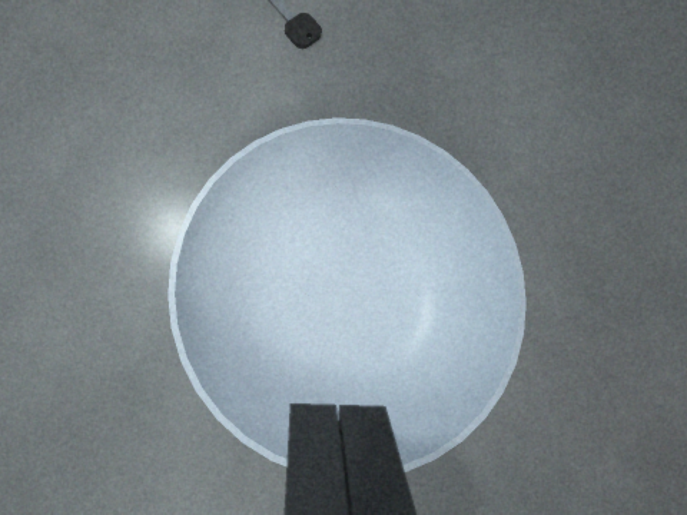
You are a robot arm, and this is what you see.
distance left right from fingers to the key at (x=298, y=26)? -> left: 1.3 centimetres
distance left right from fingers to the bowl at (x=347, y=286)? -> right: 1.6 centimetres
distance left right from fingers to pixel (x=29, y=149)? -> left: 17.1 centimetres
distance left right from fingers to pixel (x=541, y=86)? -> right: 15.1 centimetres
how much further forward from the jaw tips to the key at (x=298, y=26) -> 20.2 centimetres
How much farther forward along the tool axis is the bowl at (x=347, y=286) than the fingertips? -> 11.9 centimetres
